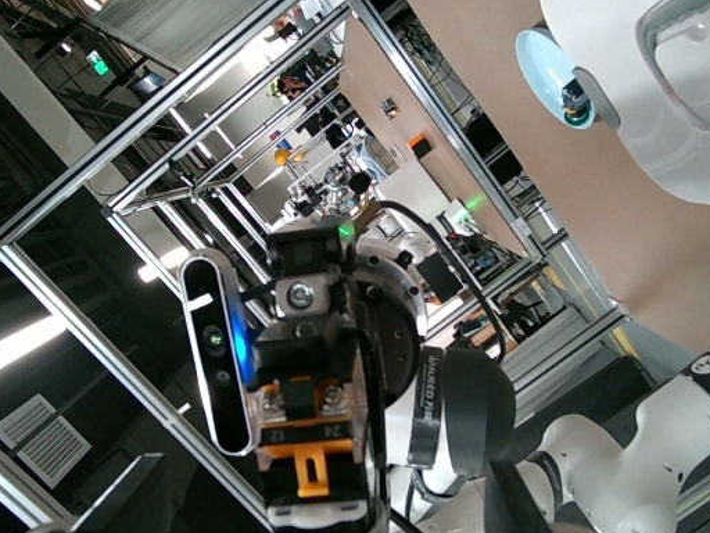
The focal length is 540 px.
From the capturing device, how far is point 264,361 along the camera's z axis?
0.19 m

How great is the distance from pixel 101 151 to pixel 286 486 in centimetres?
130.7

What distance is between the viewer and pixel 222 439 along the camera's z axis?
0.866 ft

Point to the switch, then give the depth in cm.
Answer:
[315, 426], 17.8 cm

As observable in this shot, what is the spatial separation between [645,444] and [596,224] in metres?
0.57

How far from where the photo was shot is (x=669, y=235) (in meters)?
0.91

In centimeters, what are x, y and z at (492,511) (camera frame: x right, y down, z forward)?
(3.5, 6.3, 13.5)

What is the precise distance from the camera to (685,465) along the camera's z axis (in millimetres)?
741

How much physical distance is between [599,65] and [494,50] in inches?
25.90

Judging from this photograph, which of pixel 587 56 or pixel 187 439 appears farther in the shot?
pixel 187 439

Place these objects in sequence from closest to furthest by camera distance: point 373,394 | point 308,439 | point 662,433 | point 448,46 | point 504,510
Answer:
point 504,510, point 308,439, point 373,394, point 662,433, point 448,46

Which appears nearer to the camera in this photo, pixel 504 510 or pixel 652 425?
pixel 504 510

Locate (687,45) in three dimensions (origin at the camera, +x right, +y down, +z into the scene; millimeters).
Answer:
(207, -138, 328)

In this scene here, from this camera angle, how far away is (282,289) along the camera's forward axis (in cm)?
20.1

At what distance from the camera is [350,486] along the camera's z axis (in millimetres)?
178

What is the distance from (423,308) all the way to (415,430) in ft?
0.33

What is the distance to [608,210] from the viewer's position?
1077 mm

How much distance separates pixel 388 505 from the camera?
0.22 meters
